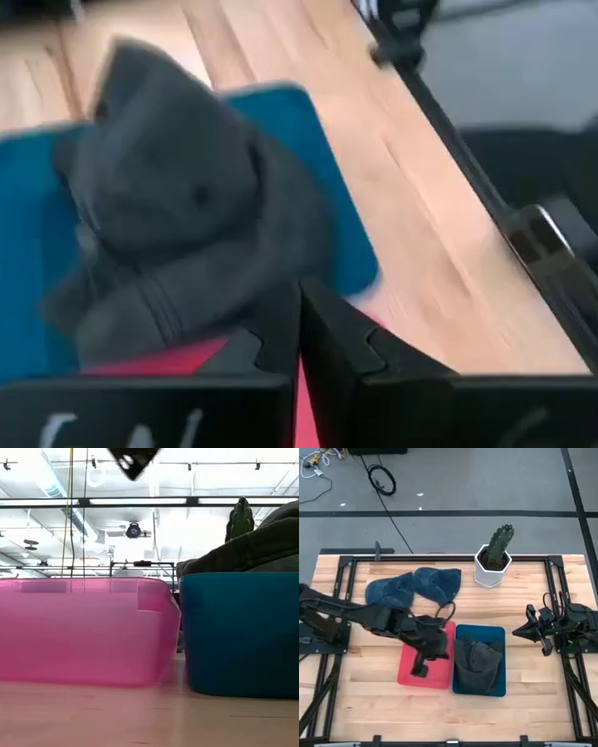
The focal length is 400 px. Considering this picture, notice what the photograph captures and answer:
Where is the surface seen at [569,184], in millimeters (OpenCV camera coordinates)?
(398, -58, 632)

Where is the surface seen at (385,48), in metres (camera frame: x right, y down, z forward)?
(0.098, -0.201, 0.471)

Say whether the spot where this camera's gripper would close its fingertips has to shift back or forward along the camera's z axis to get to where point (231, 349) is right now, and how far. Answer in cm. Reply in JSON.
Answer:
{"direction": "back", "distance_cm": 4.3}

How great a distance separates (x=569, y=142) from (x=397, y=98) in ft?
1.274

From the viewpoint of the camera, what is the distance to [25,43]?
426 millimetres

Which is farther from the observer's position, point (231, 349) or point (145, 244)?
point (145, 244)

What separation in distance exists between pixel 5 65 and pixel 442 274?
494mm

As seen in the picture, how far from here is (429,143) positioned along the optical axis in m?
0.423

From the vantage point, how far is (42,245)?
309mm

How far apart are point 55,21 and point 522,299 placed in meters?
0.567

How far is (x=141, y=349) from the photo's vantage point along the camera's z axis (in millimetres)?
224

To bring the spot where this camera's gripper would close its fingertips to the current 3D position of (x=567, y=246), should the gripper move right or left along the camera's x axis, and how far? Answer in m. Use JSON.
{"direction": "right", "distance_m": 0.201}

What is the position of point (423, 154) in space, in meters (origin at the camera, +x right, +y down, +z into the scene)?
(0.122, -0.069, 0.415)

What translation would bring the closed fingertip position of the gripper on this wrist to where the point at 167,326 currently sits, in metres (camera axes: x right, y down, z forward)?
(-0.076, 0.039, 0.115)

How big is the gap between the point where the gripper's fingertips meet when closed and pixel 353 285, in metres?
0.171

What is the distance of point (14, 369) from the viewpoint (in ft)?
0.776

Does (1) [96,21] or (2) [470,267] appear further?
(1) [96,21]

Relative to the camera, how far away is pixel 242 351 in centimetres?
6.5

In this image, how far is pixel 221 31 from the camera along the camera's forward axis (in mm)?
466

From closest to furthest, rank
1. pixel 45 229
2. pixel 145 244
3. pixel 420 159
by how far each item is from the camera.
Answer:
pixel 145 244 < pixel 45 229 < pixel 420 159

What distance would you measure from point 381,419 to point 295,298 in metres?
0.042

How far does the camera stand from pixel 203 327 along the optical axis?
237 millimetres

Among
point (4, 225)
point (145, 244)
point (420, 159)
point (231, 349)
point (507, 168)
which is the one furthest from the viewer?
point (507, 168)

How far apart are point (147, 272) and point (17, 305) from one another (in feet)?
0.406

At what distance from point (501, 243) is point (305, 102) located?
0.216 m

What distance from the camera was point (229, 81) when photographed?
1.417ft

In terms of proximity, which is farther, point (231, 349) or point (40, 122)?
point (40, 122)
